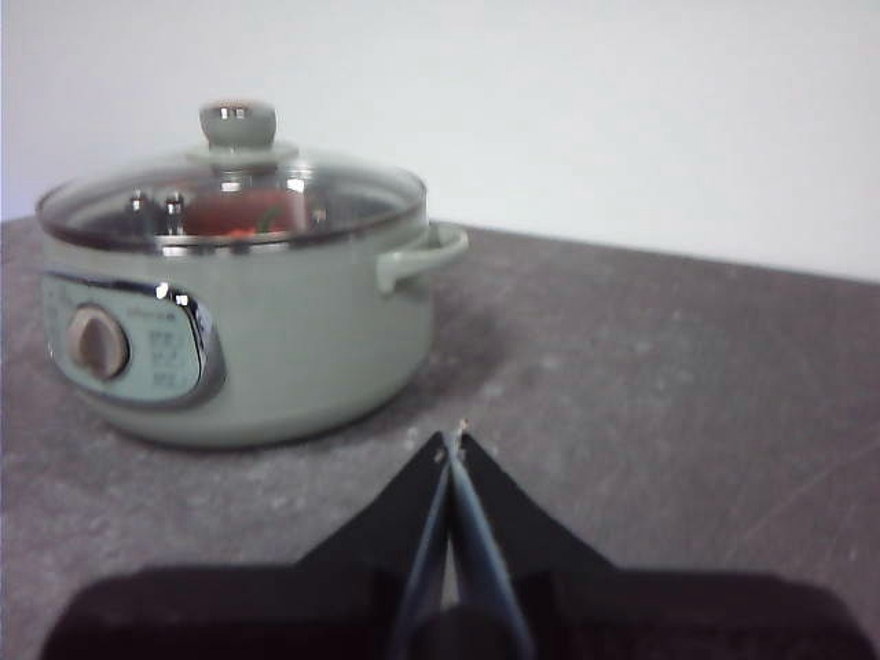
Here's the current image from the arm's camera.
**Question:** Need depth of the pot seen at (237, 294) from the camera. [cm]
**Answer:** 33.0 cm

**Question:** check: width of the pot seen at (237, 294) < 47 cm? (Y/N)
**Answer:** Y

